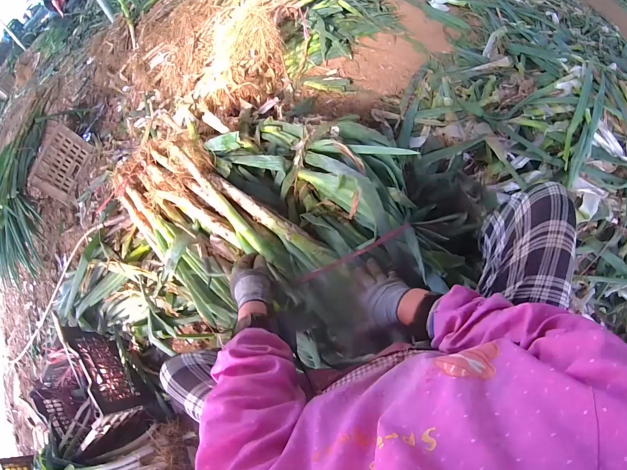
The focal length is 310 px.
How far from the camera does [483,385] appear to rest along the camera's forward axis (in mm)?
217

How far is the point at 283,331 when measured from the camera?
1.571ft

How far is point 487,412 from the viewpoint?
183 mm

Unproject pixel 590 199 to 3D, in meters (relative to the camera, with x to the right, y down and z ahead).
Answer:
(0.851, -0.137, 0.659)

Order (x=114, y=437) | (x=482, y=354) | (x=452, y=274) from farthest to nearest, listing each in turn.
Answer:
(x=114, y=437) → (x=452, y=274) → (x=482, y=354)

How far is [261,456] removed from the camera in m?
0.248

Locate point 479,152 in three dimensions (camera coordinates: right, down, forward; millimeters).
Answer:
(566, -296, 923)

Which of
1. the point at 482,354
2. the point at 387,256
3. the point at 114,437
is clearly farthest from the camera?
the point at 114,437

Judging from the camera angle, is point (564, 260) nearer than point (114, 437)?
Yes

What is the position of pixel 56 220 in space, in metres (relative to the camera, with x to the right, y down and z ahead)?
(-1.421, -0.118, 1.244)

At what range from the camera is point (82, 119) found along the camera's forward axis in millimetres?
1389

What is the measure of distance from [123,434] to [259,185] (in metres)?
1.039

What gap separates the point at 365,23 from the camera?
119.5cm

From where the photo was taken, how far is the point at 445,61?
1057 millimetres

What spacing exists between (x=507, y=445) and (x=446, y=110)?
104.8 centimetres

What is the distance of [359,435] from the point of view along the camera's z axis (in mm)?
236

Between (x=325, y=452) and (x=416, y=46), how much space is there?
4.989ft

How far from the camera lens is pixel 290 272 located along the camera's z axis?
26.21 inches

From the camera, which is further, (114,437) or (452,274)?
(114,437)

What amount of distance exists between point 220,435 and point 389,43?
1494mm

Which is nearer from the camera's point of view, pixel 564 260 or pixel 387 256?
pixel 564 260

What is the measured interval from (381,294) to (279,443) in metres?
0.305

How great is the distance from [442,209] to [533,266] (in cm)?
49.3
